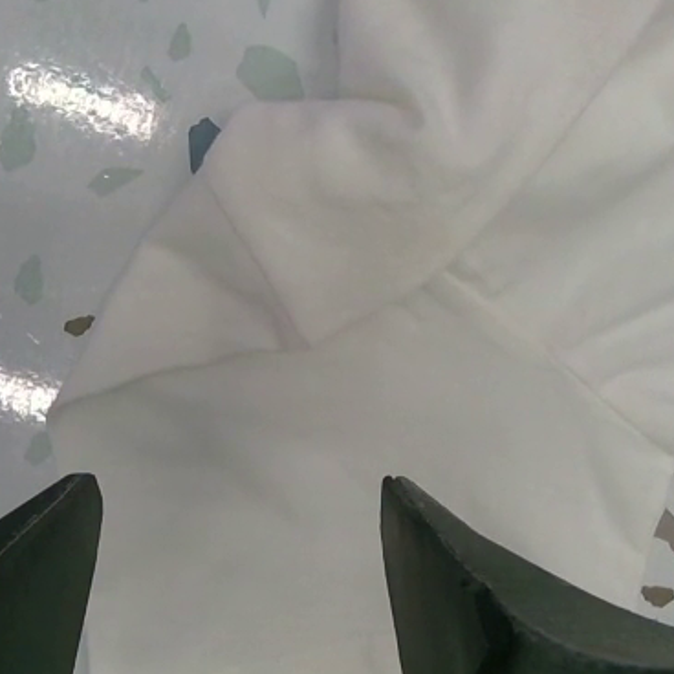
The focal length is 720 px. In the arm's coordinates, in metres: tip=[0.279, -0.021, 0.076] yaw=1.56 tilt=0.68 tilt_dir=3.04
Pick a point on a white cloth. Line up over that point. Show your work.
White cloth: at (535, 270)
Going straight down, the gripper lands at: (229, 415)
Offset right in the picture ≈ 0.093 m
Offset up in the picture ≈ 0.043 m
Picture right, in the arm's axes = (cos(yaw), sin(yaw)) = (cos(1.56), sin(1.56)) = (0.011, 1.000)
Picture up, in the arm's axes = (-sin(yaw), cos(yaw)) = (-1.000, 0.011)
Move = offset right × picture right + offset up × picture up = 0.093 × (0.011, 1.000) + 0.043 × (-1.000, 0.011) = (-0.042, 0.093) m
Goal = tip + move = (0.279, -0.021) + (-0.042, 0.093) = (0.237, 0.072) m
Length of the move = √((-0.042)² + 0.093²) = 0.102 m
Already lined up (within 0.02 m)? 0.102 ≥ 0.02, so no
